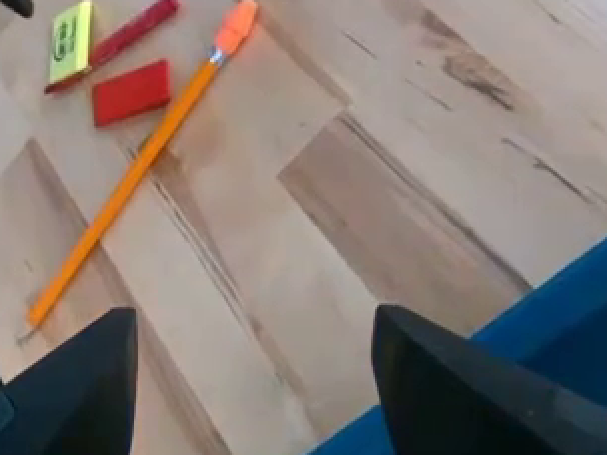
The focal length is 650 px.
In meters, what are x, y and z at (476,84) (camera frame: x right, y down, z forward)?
(0.061, -0.052, 0.248)

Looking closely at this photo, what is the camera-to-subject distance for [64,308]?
12.13 inches

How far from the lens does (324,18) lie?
0.27 m

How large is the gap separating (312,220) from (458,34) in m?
0.09

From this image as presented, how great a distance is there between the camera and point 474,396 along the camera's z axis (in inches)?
3.11

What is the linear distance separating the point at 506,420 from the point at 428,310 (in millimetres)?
173

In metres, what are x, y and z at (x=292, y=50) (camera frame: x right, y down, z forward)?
(-0.006, -0.075, 0.278)

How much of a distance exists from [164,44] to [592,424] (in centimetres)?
27.3

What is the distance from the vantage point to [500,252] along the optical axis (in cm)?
23.8

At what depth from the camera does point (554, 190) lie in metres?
0.23

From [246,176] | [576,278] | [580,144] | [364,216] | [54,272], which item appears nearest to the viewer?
[576,278]

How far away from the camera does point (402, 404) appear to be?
0.10m

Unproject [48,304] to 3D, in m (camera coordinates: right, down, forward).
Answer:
(-0.127, 0.038, 0.309)

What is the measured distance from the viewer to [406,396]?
96 millimetres

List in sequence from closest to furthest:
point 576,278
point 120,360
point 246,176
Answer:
1. point 120,360
2. point 576,278
3. point 246,176

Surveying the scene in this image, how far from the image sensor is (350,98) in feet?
0.87

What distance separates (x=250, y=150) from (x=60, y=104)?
118mm

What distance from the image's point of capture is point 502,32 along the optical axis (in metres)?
0.25

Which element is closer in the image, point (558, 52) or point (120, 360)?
point (120, 360)

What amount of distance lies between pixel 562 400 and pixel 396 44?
205mm

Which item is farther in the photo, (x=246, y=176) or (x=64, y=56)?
(x=64, y=56)

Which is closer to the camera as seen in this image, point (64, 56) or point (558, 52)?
point (558, 52)

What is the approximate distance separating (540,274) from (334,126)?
3.69 inches
